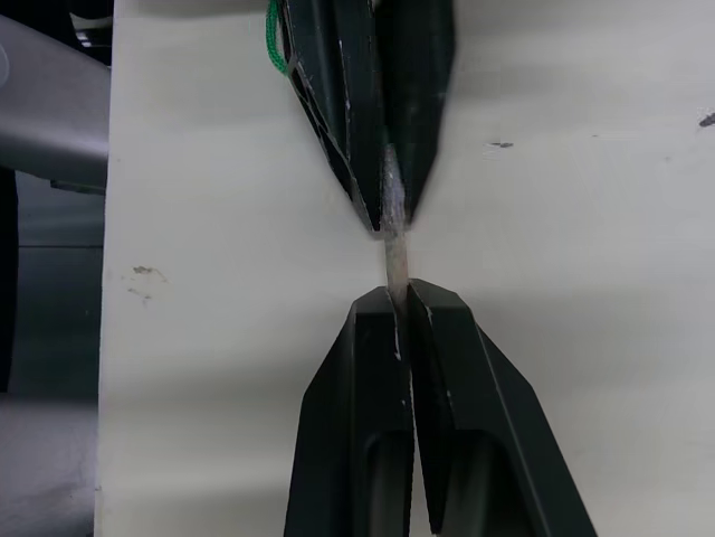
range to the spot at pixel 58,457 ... 23.5 cm
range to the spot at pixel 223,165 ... 11.0 cm
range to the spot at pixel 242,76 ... 11.5 cm
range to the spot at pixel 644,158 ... 11.7 cm
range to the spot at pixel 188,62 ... 11.7 cm
